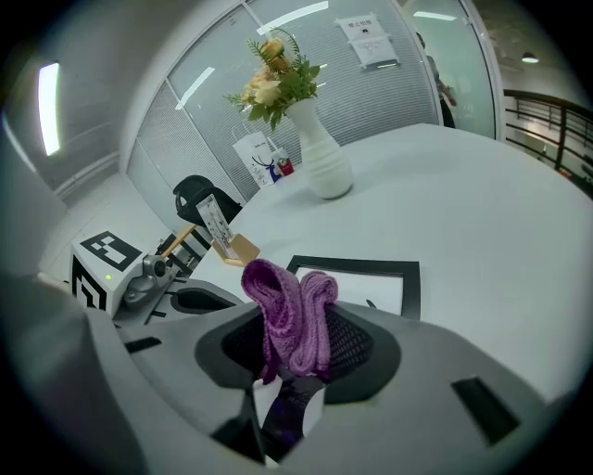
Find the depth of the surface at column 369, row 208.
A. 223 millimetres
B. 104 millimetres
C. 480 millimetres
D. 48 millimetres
A. 223 millimetres
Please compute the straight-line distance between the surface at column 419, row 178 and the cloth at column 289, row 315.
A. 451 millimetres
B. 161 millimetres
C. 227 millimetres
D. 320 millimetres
D. 320 millimetres
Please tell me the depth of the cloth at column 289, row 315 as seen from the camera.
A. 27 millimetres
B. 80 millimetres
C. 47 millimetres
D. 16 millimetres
B. 80 millimetres
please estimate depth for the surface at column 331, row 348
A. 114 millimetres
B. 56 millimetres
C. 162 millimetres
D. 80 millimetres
D. 80 millimetres
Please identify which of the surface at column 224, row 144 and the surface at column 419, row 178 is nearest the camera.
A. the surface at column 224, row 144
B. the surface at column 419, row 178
B. the surface at column 419, row 178
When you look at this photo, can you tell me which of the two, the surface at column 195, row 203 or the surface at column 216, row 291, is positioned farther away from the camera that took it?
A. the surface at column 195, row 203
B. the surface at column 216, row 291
A. the surface at column 195, row 203
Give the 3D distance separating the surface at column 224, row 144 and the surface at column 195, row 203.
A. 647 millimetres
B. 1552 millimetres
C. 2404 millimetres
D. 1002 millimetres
D. 1002 millimetres
